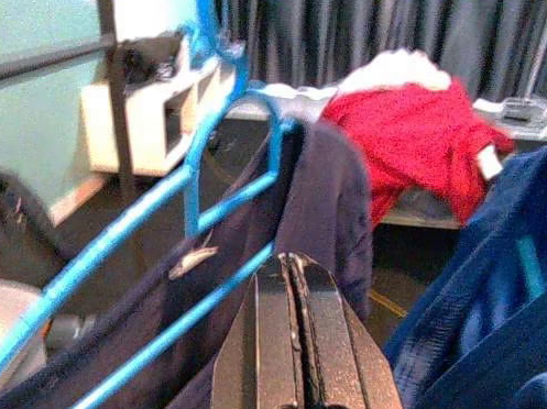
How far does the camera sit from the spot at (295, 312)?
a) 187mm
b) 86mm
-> b) 86mm
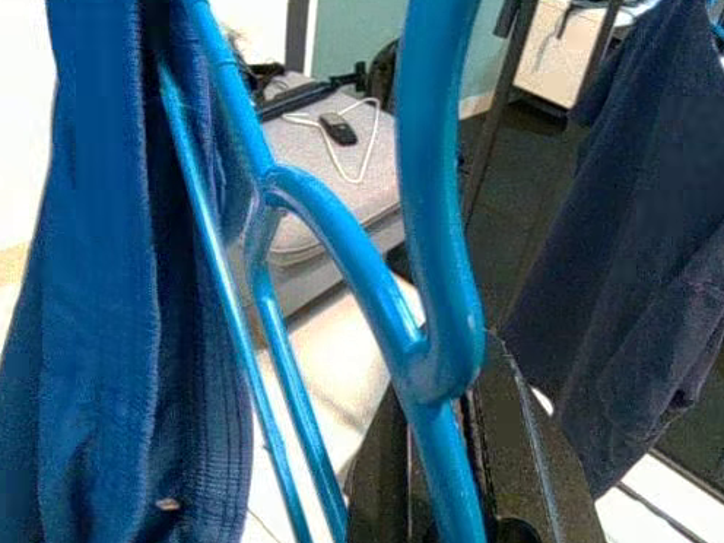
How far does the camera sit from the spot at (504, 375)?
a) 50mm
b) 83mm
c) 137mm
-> b) 83mm
